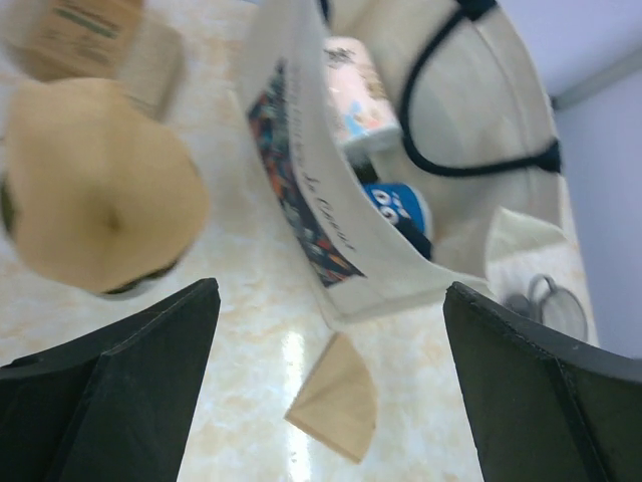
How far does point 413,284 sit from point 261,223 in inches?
9.02

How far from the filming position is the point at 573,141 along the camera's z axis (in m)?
0.828

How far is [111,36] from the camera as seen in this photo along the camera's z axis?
1.309 feet

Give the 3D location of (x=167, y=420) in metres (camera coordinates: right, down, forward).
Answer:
(-0.043, 0.048, 0.105)

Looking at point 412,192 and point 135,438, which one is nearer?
point 135,438

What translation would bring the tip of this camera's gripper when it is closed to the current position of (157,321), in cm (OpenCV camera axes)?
(-4.4, 0.2, -4.9)

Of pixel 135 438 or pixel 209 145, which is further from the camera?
pixel 209 145

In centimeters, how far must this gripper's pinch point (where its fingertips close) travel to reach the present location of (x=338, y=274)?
26.1

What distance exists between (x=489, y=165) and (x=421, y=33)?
151 millimetres

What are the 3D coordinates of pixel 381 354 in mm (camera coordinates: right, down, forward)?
(73, 148, 514)

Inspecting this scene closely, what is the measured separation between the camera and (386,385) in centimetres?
50.7

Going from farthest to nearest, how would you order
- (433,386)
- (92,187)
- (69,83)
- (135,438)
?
1. (433,386)
2. (92,187)
3. (69,83)
4. (135,438)

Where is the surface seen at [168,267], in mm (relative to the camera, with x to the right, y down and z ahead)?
(-90, 15, 222)

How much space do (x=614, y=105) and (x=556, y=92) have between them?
117 mm

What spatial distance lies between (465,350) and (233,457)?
37.4 cm

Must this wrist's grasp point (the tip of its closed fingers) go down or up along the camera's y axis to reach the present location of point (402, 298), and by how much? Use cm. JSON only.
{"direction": "down", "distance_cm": 3.4}

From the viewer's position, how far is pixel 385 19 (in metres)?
0.415

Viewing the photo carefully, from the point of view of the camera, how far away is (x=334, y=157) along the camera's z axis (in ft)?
0.877

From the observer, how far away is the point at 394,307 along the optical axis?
15.46 inches

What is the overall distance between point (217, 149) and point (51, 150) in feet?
0.917

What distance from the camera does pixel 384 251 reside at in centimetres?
28.9

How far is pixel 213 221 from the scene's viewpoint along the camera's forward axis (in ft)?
1.499

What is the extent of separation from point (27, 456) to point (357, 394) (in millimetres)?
456

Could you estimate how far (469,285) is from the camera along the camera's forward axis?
27.3 cm

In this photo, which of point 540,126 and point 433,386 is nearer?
point 540,126

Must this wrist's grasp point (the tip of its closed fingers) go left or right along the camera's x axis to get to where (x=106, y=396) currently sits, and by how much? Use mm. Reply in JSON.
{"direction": "left", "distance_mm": 45}

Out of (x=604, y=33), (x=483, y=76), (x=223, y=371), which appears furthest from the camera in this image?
(x=604, y=33)
